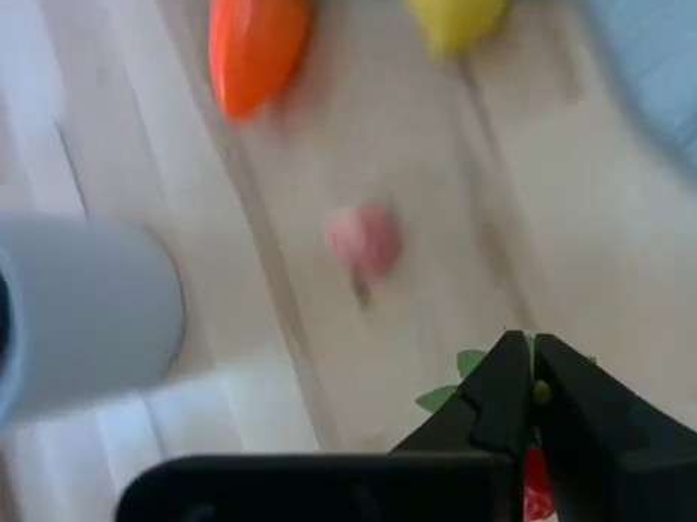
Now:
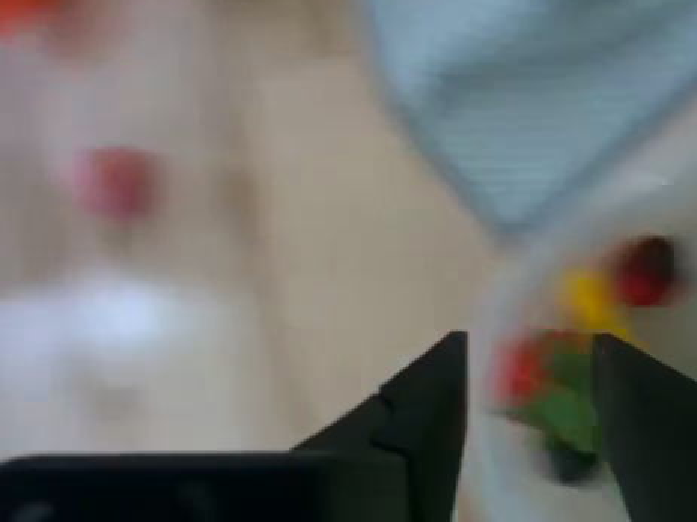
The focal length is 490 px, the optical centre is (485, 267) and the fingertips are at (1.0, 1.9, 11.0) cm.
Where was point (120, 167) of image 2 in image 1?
[372, 220]
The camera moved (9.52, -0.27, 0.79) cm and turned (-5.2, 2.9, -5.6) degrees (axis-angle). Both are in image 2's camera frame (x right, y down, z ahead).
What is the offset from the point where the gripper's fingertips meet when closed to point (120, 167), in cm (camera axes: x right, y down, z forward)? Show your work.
Match in image 1: (372, 220)
Lens distortion: small
Corrected for the turn = (372, 220) rotated by (5.2, -2.9, 5.6) degrees = (351, 161)
Disparity in x = 351 - 120 = 231 px
Pixels from centre = 351 - 485 = -134 px
Depth = (focal length * move right - pixels from centre * move ahead) / disparity = (490 * 9.52 - (-134) * 0.79) / 231 = (4664.8 - (-105.86)) / 231 = 4770.66 / 231 = 20.7 cm
Right of the camera: about -15.7 cm
Down from the camera: about -4.2 cm
Offset = (right, down, depth) - fingertips = (-15.7, -4.2, 20.7) - (1.0, 1.9, 11.0) = (-16.7, -6.1, 9.7) cm
Between the fingers? no
